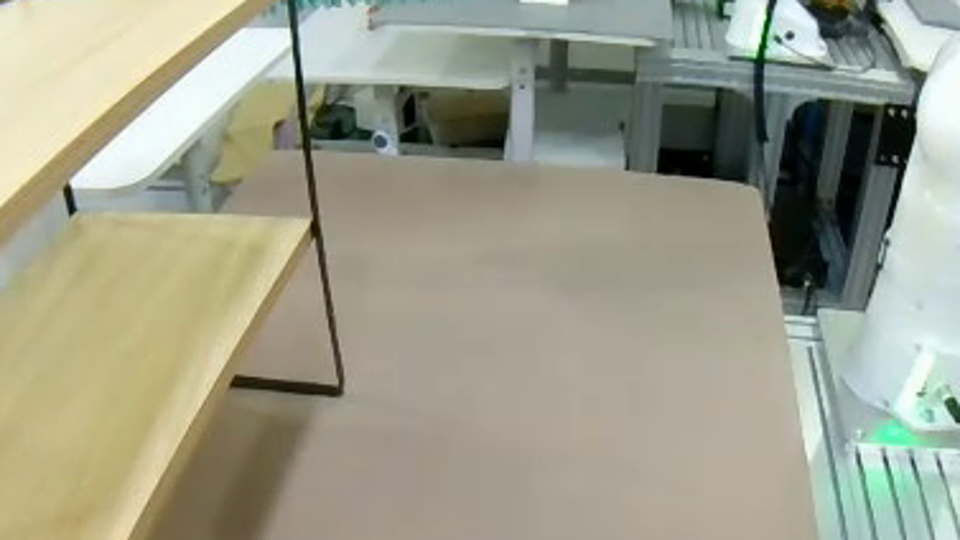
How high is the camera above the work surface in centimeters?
49
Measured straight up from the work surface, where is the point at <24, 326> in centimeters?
16
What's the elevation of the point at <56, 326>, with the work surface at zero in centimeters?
16
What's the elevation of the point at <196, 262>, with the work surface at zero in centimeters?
16
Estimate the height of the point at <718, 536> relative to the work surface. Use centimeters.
0
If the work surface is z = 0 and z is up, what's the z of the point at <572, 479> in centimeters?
0
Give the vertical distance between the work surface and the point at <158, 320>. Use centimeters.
16
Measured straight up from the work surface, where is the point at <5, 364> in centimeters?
16
